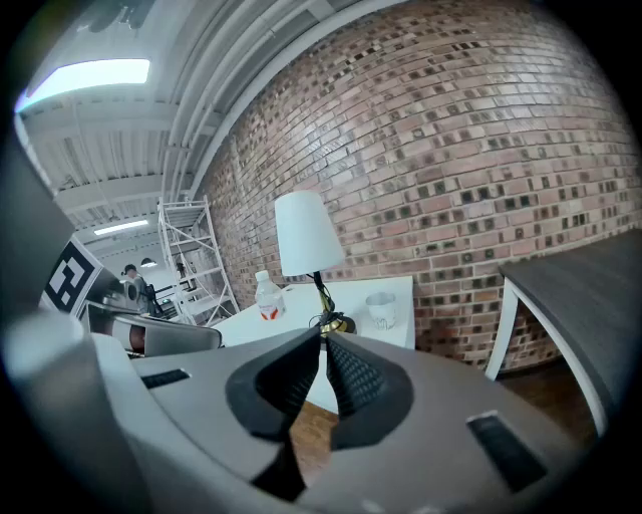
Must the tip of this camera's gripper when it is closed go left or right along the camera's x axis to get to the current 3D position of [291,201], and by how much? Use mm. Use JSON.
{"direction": "left", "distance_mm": 60}

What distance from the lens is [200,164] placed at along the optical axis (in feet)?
5.767

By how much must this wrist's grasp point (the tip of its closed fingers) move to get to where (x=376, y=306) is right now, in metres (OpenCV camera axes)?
(0.138, 0.074, 0.239)

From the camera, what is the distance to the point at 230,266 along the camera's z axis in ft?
5.579

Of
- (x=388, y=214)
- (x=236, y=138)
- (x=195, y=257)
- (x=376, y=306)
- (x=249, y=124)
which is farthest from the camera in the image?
(x=195, y=257)

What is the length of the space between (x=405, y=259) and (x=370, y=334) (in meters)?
0.413

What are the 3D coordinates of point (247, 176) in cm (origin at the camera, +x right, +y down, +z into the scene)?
(-63.8, -66.5, 111.7)

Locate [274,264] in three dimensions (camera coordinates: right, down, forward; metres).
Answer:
(-0.384, 0.078, 1.164)

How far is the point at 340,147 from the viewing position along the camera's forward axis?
2.169ft

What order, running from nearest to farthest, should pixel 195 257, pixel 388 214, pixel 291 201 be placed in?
pixel 291 201
pixel 388 214
pixel 195 257

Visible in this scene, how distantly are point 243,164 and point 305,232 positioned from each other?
1.282m

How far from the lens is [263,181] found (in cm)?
101.9

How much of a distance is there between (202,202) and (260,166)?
1319 mm

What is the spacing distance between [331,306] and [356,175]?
23.59 inches

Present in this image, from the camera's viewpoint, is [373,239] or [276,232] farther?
[276,232]

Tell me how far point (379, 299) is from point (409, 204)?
1.434 feet

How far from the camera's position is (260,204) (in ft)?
3.589

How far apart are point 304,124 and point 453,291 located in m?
1.172

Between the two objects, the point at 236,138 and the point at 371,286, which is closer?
the point at 371,286

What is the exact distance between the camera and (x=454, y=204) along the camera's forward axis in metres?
0.468

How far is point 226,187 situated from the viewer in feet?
4.461

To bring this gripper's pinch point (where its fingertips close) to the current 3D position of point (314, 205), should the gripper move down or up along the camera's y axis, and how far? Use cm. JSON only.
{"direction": "up", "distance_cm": 16.1}

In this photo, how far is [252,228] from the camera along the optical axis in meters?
1.225

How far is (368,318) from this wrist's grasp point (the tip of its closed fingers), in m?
0.396

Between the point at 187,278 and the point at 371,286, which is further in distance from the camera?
the point at 187,278

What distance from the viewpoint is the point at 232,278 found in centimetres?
175.8

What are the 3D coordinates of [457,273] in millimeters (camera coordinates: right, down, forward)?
(576, 80, 514)
